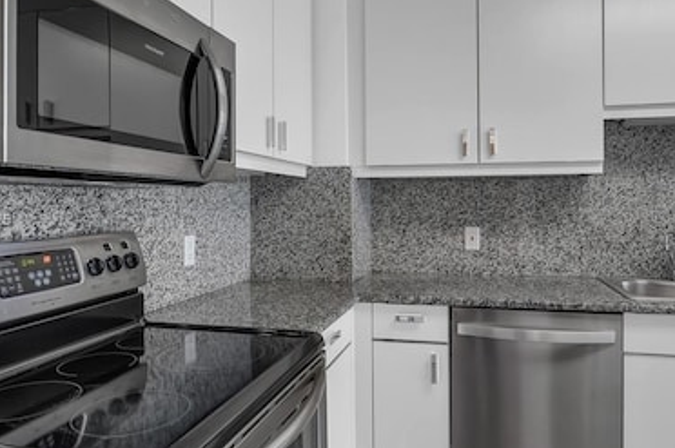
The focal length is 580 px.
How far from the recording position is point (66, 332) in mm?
1333

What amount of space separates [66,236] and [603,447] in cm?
186

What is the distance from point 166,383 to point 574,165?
6.05 feet

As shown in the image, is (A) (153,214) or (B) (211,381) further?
(A) (153,214)

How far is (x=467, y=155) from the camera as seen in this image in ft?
7.93

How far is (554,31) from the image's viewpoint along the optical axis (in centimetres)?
231

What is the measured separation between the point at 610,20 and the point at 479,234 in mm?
1046

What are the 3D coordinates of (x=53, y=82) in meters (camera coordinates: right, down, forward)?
(-0.44, -0.22, 0.92)

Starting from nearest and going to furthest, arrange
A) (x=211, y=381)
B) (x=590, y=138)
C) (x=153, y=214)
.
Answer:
1. (x=211, y=381)
2. (x=153, y=214)
3. (x=590, y=138)

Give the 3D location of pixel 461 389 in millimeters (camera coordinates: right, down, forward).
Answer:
(466, 615, 2143)

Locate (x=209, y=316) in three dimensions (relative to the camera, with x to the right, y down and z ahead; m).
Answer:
(-0.39, 0.29, 1.81)

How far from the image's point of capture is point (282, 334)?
151 cm

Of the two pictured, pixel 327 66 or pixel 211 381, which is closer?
pixel 211 381

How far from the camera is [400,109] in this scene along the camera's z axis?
2495mm

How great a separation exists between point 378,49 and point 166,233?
1.22m

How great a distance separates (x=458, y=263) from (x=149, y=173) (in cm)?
184

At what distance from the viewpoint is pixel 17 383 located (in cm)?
113

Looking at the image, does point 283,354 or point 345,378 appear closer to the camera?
point 283,354

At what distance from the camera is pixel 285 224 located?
2601 millimetres

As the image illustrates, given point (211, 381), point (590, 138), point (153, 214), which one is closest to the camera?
point (211, 381)

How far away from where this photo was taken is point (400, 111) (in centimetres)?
249

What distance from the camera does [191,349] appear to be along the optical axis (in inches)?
54.7

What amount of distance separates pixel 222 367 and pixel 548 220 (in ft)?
6.08
